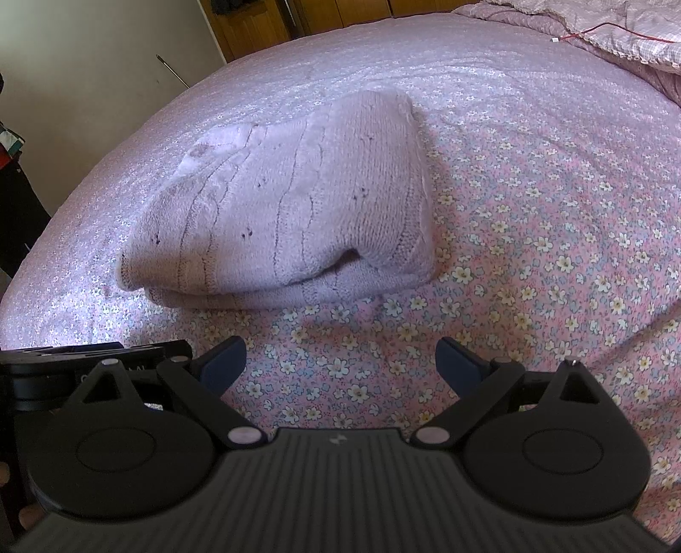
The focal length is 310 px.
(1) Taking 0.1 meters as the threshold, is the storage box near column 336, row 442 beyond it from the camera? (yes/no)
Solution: I'd need a view that shows the storage box, and this one doesn't.
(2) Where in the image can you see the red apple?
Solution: The camera can't see the red apple from here.
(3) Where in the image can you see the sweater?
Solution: column 290, row 212
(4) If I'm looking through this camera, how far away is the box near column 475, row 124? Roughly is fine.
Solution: This photo doesn't show any box.
